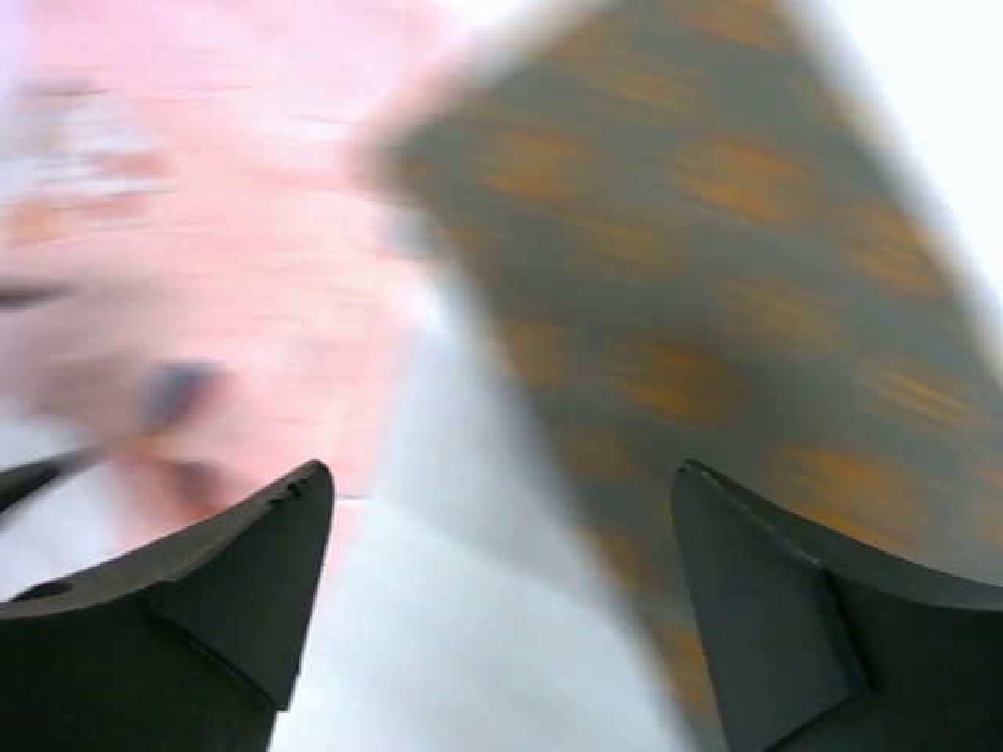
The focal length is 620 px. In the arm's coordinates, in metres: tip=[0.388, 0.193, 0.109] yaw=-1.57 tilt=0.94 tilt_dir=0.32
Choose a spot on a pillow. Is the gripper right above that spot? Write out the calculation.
Pillow: pixel (706, 314)
Where the gripper would land: (614, 444)
Error right in the image ≈ 0.037 m
Error up in the image ≈ 0.052 m
Image right, in the arm's axes = (cos(yaw), sin(yaw)) = (cos(-1.57), sin(-1.57)) = (0.001, -1.000)
Image up, in the arm's axes = (-sin(yaw), cos(yaw)) = (1.000, 0.001)
Move = error right × image right + error up × image up = 0.037 × (0.001, -1.000) + 0.052 × (1.000, 0.001) = (0.052, -0.037) m
Target = tip + move = (0.388, 0.193) + (0.052, -0.037) = (0.440, 0.156) m
Distance to move = √(0.052² + (-0.037)²) = 0.064 m
Lined up (within 0.02 m)? 0.064 ≥ 0.02, so no
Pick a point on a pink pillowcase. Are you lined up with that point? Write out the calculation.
Pink pillowcase: pixel (188, 204)
Where the gripper would land: (614, 444)
Error right in the image ≈ -0.250 m
Error up in the image ≈ 0.134 m
Image right, in the arm's axes = (cos(yaw), sin(yaw)) = (cos(-1.57), sin(-1.57)) = (0.001, -1.000)
Image up, in the arm's axes = (-sin(yaw), cos(yaw)) = (1.000, 0.001)
Move = error right × image right + error up × image up = -0.250 × (0.001, -1.000) + 0.134 × (1.000, 0.001) = (0.134, 0.250) m
Target = tip + move = (0.388, 0.193) + (0.134, 0.250) = (0.522, 0.443) m
Distance to move = √(0.134² + 0.250²) = 0.284 m
Lined up (within 0.02 m)? 0.284 ≥ 0.02, so no
